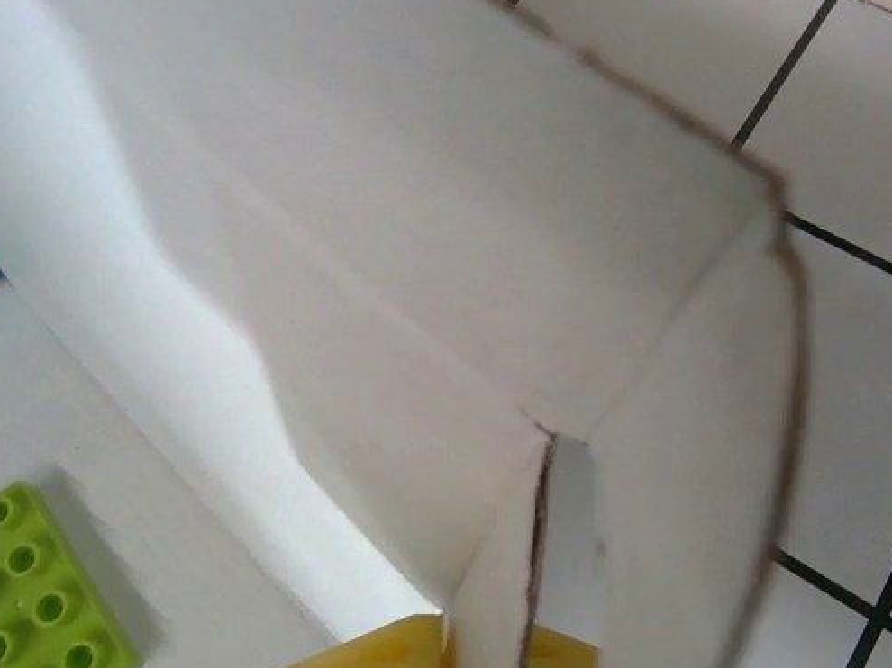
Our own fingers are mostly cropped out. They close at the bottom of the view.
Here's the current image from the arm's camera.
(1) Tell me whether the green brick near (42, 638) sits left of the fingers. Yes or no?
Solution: yes
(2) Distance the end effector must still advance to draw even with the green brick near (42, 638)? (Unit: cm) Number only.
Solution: 7.1
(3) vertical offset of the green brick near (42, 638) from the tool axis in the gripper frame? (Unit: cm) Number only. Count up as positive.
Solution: -7.2
